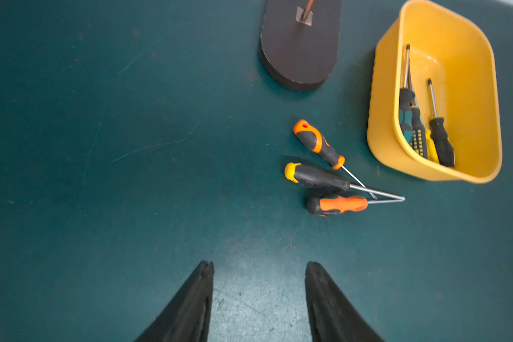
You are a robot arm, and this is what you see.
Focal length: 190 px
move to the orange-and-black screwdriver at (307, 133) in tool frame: Right by 60 millimetres, up by 11 millimetres and forward by 177 millimetres
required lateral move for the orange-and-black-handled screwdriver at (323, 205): Right
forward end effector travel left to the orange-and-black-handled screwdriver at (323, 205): 122 millimetres
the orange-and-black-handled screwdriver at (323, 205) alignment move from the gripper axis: Right by 74 millimetres and down by 54 millimetres
